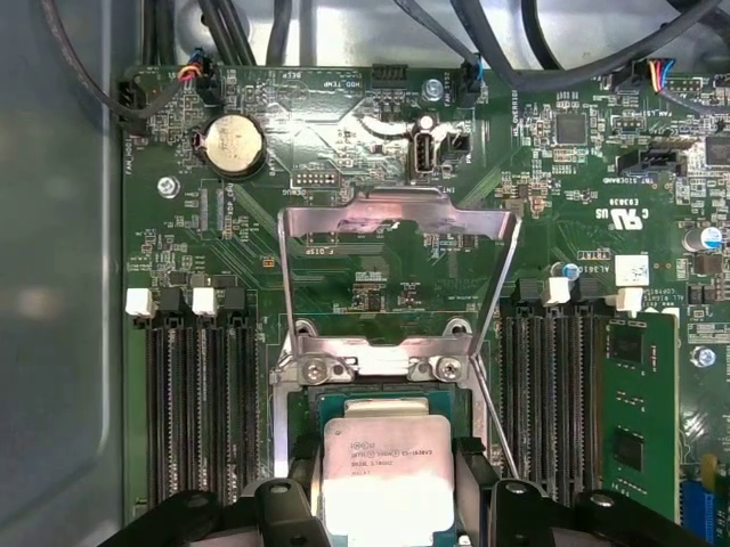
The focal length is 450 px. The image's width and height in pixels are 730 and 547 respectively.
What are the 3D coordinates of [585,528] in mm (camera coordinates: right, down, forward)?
(50, 56, 101)

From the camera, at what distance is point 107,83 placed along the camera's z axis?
0.495ft

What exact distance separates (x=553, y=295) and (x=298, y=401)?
0.093 meters

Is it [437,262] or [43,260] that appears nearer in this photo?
[43,260]

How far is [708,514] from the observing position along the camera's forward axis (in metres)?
0.156

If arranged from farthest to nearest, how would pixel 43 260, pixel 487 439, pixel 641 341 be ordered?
pixel 487 439 > pixel 641 341 > pixel 43 260

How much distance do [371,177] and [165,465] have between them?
124 mm

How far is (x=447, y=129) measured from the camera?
0.540ft

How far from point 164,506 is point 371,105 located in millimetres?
138

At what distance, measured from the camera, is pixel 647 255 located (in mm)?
167

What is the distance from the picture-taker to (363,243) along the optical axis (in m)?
0.162

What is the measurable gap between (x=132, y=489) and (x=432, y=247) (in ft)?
0.442

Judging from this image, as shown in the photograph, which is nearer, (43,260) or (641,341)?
(43,260)

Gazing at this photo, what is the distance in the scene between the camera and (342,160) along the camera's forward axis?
16.2cm

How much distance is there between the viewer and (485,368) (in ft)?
0.532

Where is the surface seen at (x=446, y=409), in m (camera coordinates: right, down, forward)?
(0.029, 0.046, 0.157)

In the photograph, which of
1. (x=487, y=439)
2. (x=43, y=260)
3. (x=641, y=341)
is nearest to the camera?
(x=43, y=260)

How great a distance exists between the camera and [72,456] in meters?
0.132

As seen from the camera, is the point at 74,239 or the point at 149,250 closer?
the point at 74,239

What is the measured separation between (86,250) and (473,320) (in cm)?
13.1

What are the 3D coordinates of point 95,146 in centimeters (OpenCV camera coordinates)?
(-8.7, -4.3, 14.6)

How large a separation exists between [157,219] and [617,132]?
0.561 ft

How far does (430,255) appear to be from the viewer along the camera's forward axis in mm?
163
